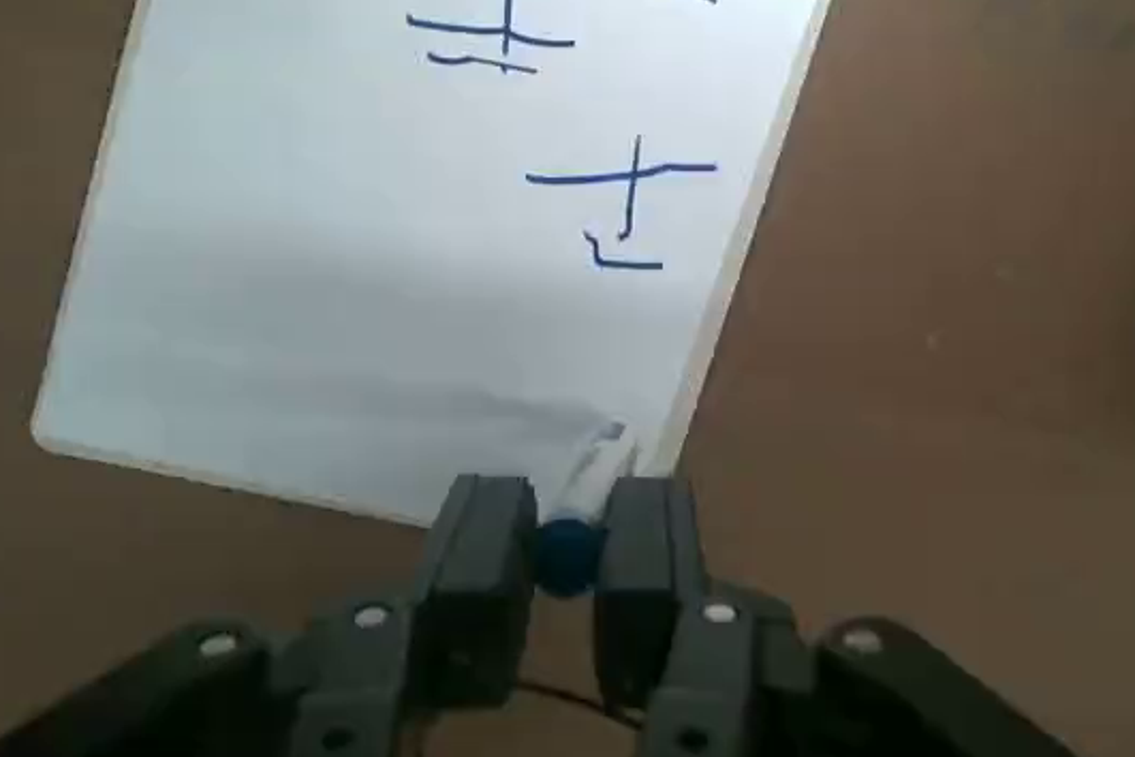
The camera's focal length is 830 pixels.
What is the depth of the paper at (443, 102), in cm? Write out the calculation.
Physical span ≈ 22.1 cm
Edge pixels: (132, 23), (766, 184)
Apparent span = √((766 − 132)² + (184 − 23)²) = 654 px
Distance = focal length × physical span / apparent span = 830 × 22.1 / 654 = 28.0 cm
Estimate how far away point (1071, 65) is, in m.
0.328
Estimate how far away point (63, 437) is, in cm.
27.7
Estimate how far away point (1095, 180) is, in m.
0.339
